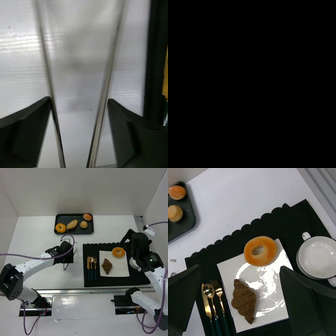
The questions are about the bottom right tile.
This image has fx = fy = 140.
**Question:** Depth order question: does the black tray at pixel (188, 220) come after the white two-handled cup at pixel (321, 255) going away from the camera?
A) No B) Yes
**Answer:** B

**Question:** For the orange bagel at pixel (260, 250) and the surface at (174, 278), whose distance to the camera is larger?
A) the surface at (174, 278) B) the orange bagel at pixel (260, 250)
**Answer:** B

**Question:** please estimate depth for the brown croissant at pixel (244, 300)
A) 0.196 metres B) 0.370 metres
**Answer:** B

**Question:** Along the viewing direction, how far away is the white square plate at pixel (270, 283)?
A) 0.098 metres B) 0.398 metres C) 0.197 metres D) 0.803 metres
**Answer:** B

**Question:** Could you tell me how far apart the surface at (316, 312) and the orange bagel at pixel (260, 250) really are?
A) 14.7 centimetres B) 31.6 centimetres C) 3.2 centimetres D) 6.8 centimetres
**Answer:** B

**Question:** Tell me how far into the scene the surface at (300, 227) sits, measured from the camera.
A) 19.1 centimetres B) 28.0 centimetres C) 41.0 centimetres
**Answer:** C

